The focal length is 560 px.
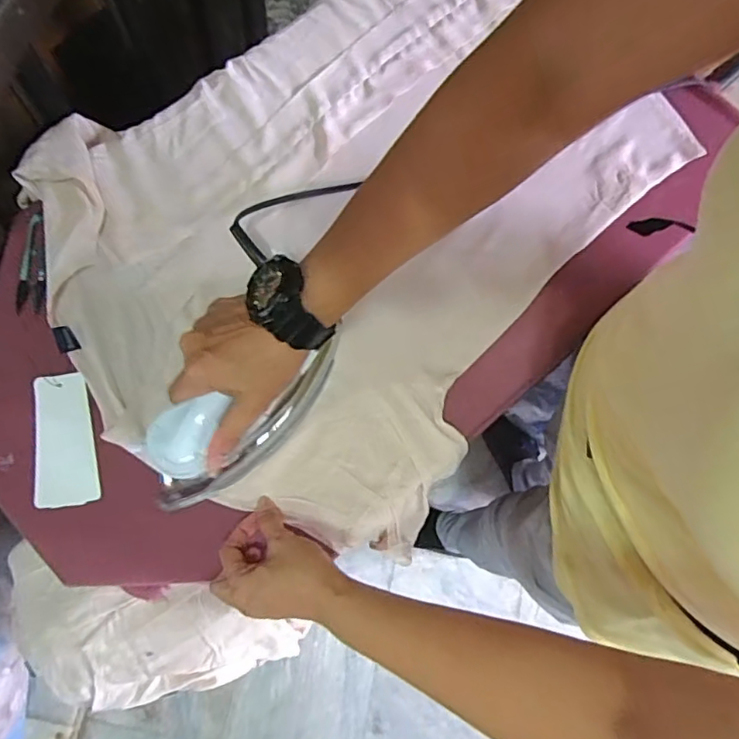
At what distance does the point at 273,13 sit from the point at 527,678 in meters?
1.097

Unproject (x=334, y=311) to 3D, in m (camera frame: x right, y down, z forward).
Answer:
(-0.024, -0.040, 0.383)

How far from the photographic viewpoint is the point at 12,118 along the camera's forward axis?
536 millimetres

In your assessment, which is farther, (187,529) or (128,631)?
(128,631)

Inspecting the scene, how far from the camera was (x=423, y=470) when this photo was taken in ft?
1.755

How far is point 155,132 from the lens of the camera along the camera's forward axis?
573 millimetres

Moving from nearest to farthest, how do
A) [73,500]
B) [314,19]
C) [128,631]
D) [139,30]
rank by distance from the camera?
[73,500]
[314,19]
[128,631]
[139,30]

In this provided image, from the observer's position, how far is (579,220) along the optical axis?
594 mm

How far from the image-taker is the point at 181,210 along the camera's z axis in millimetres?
556

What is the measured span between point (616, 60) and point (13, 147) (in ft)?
1.838

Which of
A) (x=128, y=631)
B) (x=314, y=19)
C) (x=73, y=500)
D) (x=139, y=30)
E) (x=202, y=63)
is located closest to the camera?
(x=73, y=500)

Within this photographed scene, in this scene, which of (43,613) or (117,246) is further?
(43,613)

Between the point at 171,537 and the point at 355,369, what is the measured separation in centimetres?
23.4

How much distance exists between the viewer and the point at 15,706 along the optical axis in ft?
3.473

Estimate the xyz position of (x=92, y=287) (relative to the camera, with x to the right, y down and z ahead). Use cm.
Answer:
(-26.6, -7.9, 52.9)

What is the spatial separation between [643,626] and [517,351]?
0.263 meters

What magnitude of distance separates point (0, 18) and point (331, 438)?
45.2 centimetres

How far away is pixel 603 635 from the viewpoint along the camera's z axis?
457 millimetres

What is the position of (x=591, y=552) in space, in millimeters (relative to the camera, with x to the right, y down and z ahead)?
(176, 145, 443)

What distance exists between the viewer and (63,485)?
503 millimetres

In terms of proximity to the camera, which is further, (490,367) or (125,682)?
(125,682)

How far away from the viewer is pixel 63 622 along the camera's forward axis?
0.745m

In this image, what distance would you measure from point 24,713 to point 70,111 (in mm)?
1131
